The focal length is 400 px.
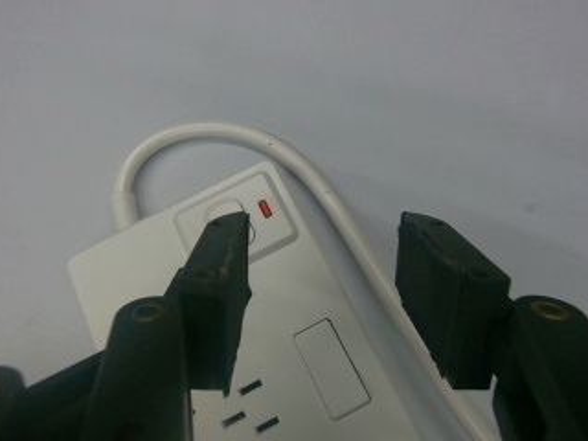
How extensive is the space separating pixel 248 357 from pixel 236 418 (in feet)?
0.063

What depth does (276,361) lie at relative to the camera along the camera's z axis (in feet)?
0.429

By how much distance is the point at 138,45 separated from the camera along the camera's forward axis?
0.629 ft

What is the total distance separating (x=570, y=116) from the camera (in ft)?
0.561

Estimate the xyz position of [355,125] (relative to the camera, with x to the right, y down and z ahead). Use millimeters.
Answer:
(27, -41, 176)

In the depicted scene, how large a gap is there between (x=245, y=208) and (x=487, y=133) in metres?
0.109

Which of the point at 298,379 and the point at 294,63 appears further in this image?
the point at 294,63

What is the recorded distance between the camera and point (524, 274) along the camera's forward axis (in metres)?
0.157

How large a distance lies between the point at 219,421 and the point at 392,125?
0.134 m

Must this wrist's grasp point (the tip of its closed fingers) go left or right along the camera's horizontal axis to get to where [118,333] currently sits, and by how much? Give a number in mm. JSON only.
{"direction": "left", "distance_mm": 35}

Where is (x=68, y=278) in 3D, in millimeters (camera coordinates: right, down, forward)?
(-95, 25, 167)

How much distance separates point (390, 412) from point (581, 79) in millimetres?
162

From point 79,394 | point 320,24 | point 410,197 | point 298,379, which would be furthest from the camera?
point 320,24

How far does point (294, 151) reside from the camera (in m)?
0.168

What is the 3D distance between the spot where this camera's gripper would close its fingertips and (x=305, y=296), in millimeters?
30

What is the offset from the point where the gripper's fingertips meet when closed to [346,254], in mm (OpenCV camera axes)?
(14, 7, 49)

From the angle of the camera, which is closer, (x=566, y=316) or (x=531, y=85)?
(x=566, y=316)

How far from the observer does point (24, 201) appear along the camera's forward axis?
6.93 inches

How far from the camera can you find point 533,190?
0.540 ft

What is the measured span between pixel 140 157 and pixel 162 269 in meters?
0.057

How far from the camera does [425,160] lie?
170mm

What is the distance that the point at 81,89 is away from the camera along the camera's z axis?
0.188 meters

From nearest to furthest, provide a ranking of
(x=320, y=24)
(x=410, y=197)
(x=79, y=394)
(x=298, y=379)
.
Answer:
(x=79, y=394) → (x=298, y=379) → (x=410, y=197) → (x=320, y=24)

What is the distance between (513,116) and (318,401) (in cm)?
14.1

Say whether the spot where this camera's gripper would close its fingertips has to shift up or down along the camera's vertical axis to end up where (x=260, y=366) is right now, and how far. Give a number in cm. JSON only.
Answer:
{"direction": "down", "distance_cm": 4.2}

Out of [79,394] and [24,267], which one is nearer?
[79,394]

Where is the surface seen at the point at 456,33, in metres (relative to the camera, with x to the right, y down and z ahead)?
(0.074, -0.085, 0.183)
